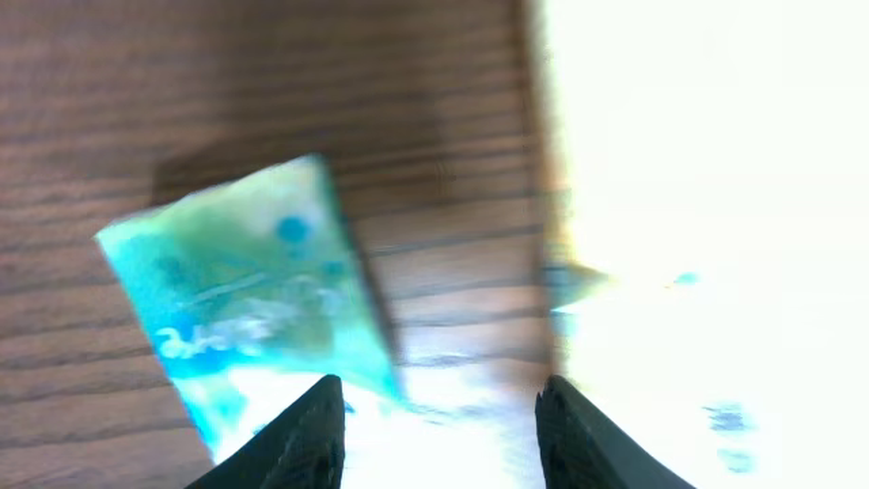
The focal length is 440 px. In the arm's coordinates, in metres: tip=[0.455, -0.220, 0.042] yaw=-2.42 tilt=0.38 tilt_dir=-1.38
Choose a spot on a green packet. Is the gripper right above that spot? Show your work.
Green packet: pixel (234, 260)
Going straight down, the gripper lands at: (406, 331)
Error right in the image ~ -0.044 m
Error up in the image ~ 0.029 m
Image right, in the arm's axes = (cos(yaw), sin(yaw)) = (cos(-2.42), sin(-2.42)) = (-0.751, -0.661)
Image up, in the arm's axes = (-sin(yaw), cos(yaw)) = (0.661, -0.751)
Move = error right * image right + error up * image up = -0.044 * (-0.751, -0.661) + 0.029 * (0.661, -0.751) = (0.052, 0.007) m
New position = tip + move = (0.455, -0.220) + (0.052, 0.007) = (0.507, -0.213) m
Distance to move = sqrt(0.052**2 + 0.007**2) = 0.052 m
Lined up (within 0.02 m)? 0.052 >= 0.02, so no
